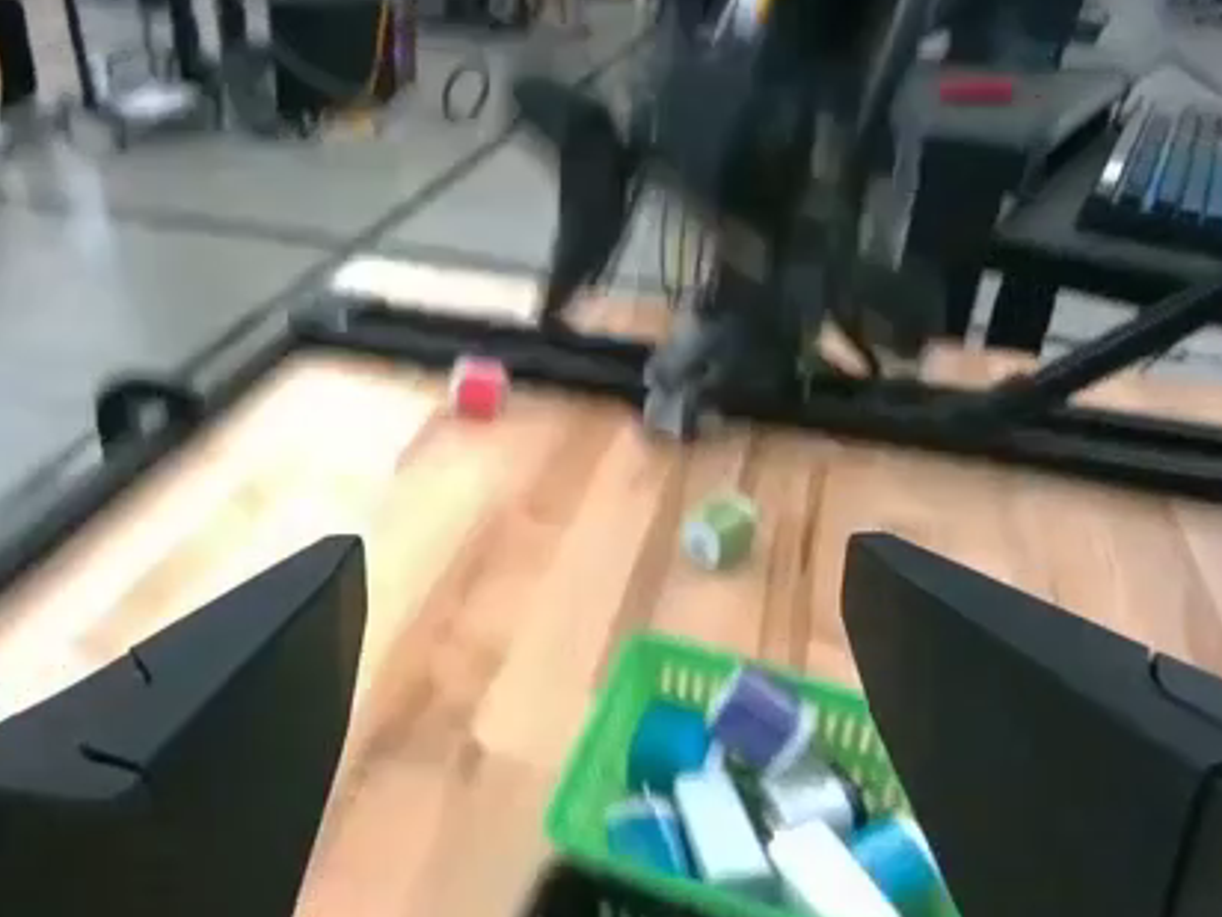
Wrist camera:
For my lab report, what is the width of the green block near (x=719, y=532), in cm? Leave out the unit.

4.2

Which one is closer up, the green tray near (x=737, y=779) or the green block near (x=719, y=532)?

green tray

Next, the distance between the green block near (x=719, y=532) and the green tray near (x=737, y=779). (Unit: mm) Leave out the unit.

174

